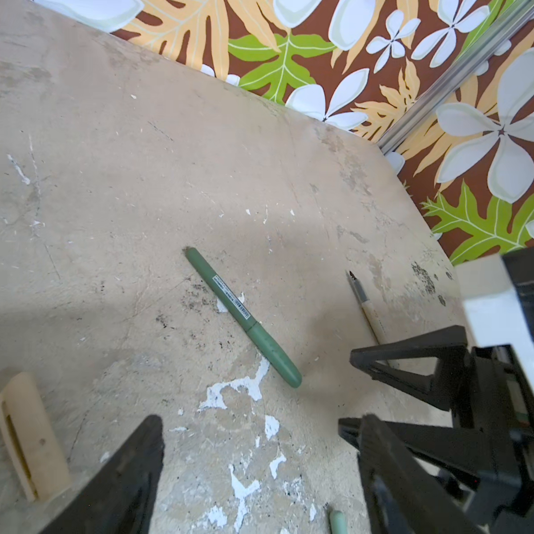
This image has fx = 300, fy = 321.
Camera-to-slim green plastic pen range? (Unit: centimetres) 24.5
State the distance between the gripper fingertips and the short beige plastic pen cap. (Unit: centimetres) 12.3
Gripper pointing at the slim green plastic pen with under 4cm of offset from its axis? nope
